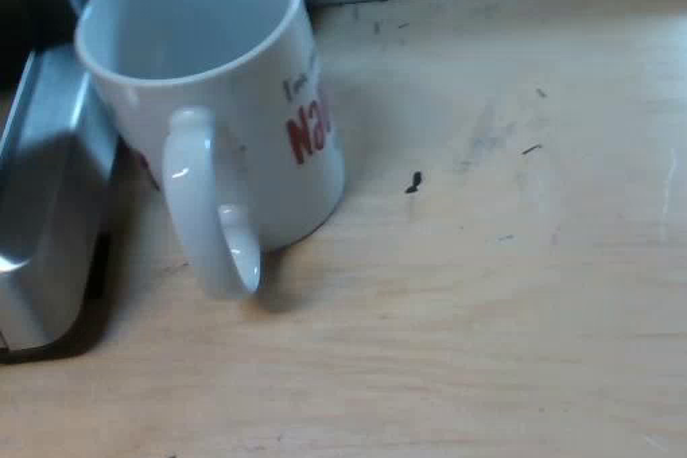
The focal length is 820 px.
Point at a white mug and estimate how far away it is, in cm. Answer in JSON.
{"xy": [193, 35], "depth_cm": 33.9}
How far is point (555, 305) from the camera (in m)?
0.328
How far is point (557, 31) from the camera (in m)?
0.421
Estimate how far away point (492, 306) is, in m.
0.331
